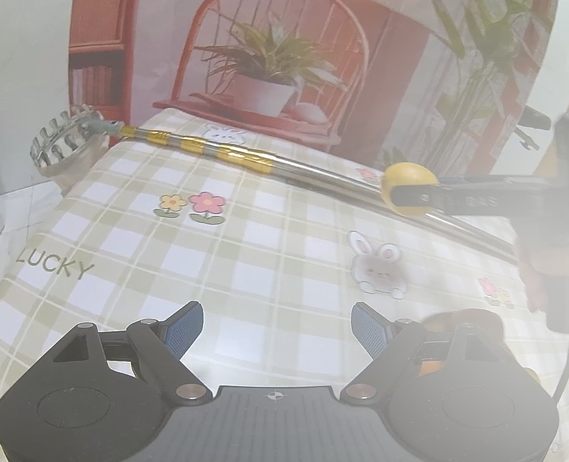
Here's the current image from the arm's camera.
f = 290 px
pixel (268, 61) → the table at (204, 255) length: 50.5 cm
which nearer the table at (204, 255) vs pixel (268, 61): the table at (204, 255)
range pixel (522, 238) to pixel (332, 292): 18.7 cm
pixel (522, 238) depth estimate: 18.2 cm
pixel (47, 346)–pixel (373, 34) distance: 74.2 cm
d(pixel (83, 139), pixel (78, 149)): 1.8 cm
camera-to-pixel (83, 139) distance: 36.8 cm
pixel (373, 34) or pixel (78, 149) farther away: pixel (373, 34)
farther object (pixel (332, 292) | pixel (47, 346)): pixel (332, 292)
